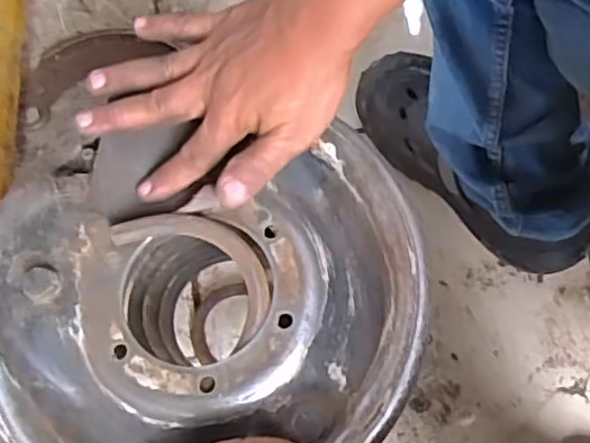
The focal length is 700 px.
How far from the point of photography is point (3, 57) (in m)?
0.660

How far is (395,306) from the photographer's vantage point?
1.310 feet

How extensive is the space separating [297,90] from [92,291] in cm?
17.4

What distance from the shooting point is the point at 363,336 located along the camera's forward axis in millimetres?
409

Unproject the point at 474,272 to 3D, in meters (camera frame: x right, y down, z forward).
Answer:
(0.184, 0.052, 0.703)

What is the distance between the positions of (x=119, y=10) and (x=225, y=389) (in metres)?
0.560

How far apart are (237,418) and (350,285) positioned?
0.336 ft

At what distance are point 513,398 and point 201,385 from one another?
14.93 inches

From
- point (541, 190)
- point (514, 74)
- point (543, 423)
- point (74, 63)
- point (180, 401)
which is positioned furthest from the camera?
point (74, 63)

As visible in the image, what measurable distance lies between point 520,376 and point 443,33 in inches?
13.58

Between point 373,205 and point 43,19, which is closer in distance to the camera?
point 373,205

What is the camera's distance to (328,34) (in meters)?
0.377

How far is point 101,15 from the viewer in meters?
0.820

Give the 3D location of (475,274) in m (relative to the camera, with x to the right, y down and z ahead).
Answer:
(0.184, 0.054, 0.703)

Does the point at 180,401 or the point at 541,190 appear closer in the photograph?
the point at 180,401

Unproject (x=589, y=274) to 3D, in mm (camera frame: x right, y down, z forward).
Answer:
(298, 54, 692)

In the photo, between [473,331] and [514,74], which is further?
[473,331]

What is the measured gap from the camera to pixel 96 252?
440mm

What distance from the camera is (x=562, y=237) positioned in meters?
0.627

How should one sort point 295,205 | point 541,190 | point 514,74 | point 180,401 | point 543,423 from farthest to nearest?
point 543,423, point 541,190, point 514,74, point 295,205, point 180,401

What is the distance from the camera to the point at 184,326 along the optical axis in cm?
71.6

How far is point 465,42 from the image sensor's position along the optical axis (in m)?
0.517

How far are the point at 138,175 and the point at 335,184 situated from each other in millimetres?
122
